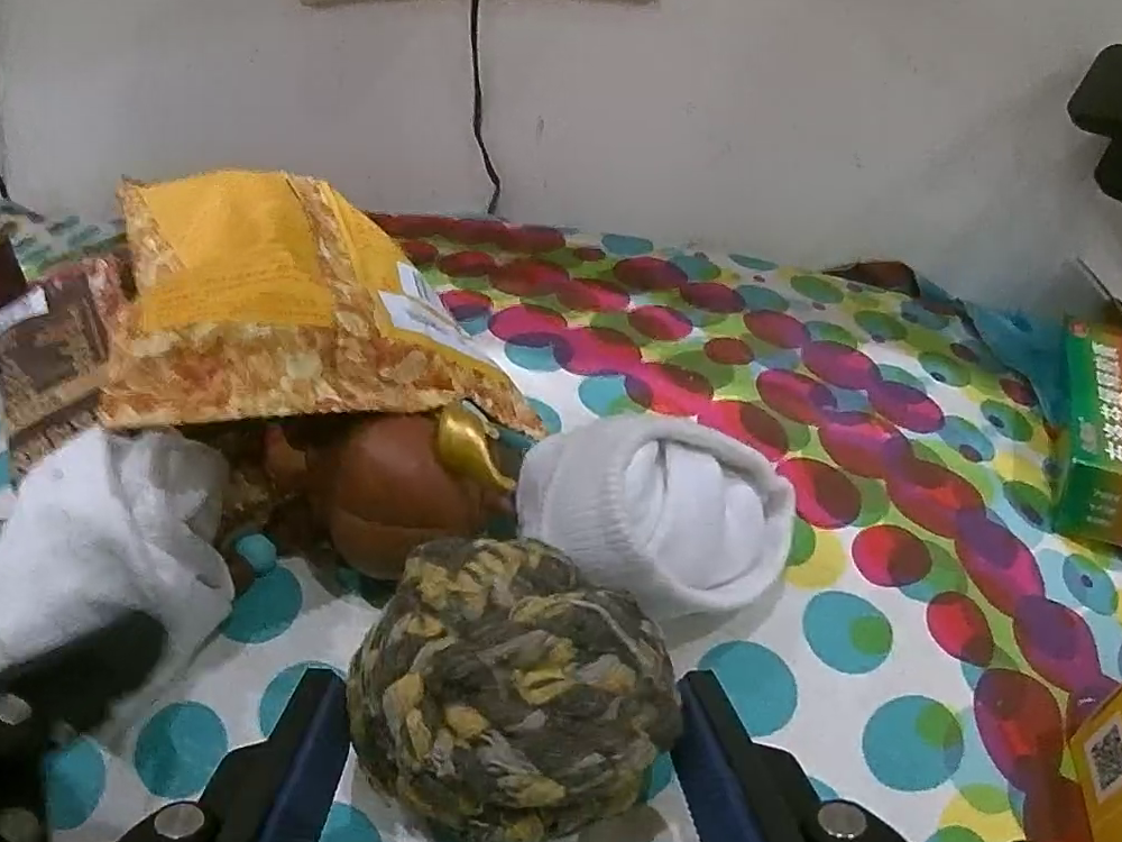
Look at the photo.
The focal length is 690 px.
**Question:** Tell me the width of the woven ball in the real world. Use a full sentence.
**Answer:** The real-world width of the woven ball is close to 4.9 cm.

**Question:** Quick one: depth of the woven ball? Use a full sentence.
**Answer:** The woven ball sits 9.4 cm from the camera.

